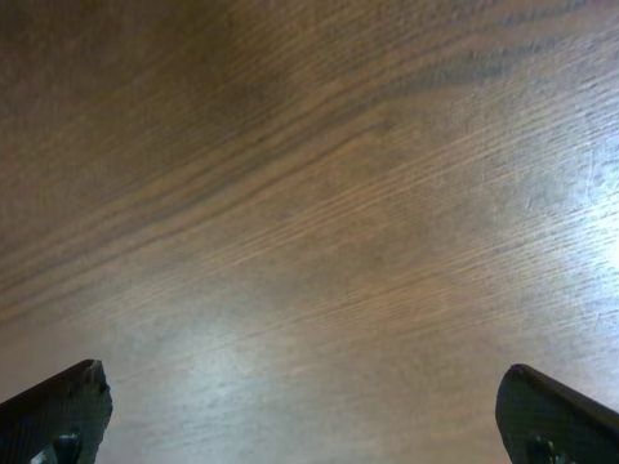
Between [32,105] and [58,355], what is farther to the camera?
[58,355]

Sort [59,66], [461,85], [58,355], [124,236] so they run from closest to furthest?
[461,85] → [59,66] → [124,236] → [58,355]

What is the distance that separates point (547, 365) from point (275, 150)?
17.3 centimetres

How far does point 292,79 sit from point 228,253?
0.09 meters

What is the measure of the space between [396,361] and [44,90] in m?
0.22

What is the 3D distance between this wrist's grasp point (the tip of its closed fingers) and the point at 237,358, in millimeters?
161

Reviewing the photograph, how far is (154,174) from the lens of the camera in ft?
0.65

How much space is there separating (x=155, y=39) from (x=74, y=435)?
15.0 centimetres

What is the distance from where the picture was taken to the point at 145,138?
191 millimetres

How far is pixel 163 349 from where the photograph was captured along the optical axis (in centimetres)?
25.3

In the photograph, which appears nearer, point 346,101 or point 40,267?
point 346,101

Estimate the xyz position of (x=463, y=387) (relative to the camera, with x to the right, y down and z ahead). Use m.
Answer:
(0.084, 0.084, 0.228)

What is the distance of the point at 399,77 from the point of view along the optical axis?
0.533 ft

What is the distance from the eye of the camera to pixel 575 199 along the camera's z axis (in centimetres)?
17.3

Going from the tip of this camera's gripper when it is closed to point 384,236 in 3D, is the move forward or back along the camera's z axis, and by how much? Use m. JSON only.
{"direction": "forward", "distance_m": 0.099}

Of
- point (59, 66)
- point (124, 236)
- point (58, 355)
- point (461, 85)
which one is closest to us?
point (461, 85)

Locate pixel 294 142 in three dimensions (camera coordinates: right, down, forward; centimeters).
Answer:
(-0.7, -3.9, 18.1)

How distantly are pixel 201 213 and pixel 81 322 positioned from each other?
0.12 meters

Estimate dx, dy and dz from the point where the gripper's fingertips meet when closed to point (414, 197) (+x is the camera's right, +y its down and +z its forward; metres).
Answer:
(0.047, -0.049, 0.089)

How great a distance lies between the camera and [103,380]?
0.09m

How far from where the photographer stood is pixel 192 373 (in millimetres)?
257

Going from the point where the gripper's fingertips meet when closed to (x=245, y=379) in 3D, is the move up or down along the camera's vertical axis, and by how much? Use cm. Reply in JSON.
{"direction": "down", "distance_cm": 5.5}

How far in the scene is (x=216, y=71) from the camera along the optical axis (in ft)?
0.57

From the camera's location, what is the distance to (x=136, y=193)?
0.674 ft

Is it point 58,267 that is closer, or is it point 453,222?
point 453,222

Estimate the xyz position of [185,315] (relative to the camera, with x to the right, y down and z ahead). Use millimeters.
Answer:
(-71, 47, 236)

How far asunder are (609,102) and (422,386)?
6.36 inches
